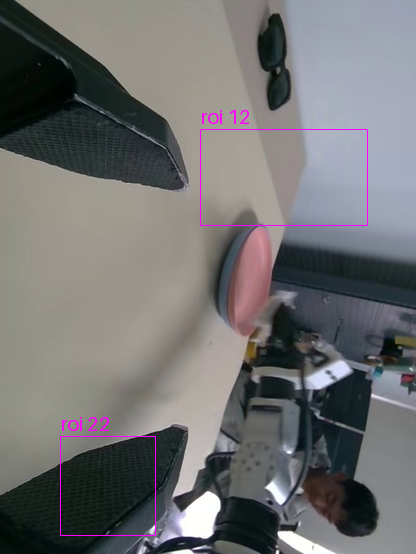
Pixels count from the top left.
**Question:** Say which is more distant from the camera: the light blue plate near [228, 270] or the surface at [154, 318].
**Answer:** light blue plate near [228, 270]

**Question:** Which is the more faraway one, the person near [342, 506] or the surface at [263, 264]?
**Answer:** person near [342, 506]

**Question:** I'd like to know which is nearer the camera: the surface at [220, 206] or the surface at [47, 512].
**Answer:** surface at [47, 512]

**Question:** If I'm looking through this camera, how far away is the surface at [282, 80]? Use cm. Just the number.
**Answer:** 54.0

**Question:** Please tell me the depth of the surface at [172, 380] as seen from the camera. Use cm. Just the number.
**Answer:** 45.3

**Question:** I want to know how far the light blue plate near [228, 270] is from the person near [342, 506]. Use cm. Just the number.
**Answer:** 88.3

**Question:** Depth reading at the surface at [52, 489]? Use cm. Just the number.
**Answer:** 7.1

